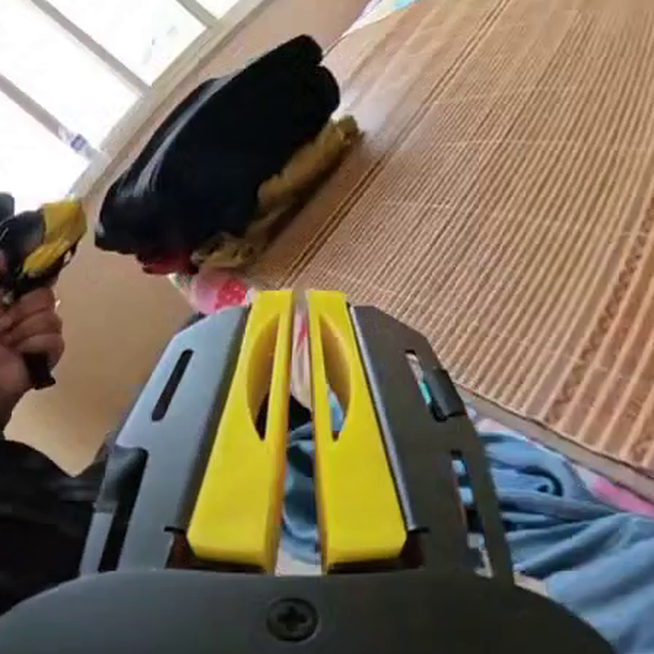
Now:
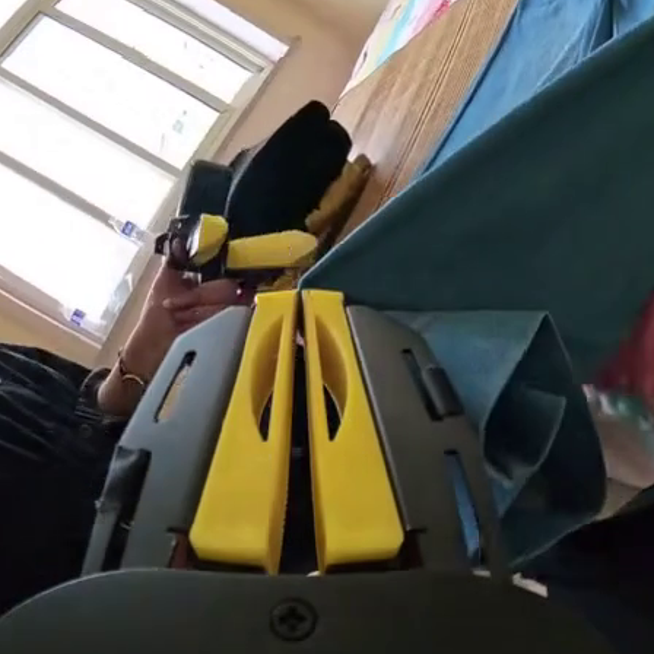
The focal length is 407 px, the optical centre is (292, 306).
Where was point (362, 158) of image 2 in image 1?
[349, 121]
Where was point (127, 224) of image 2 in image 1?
[78, 137]
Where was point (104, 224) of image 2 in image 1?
[54, 134]
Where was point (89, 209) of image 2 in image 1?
[41, 116]
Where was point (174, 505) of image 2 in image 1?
on the gripper
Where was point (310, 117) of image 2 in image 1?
[295, 56]
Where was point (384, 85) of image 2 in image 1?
[398, 34]
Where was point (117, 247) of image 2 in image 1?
[64, 160]
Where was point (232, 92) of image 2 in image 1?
[225, 7]
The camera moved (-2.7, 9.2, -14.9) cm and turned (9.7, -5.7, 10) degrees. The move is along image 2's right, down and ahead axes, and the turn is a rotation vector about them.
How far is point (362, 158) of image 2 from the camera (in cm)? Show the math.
Same point in image 1: (349, 121)
Lens distortion: too large to triangulate
Estimated depth ≈ 81.3 cm
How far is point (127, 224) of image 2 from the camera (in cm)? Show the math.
Same point in image 1: (78, 137)
Lens distortion: too large to triangulate
Estimated depth ≈ 183.1 cm
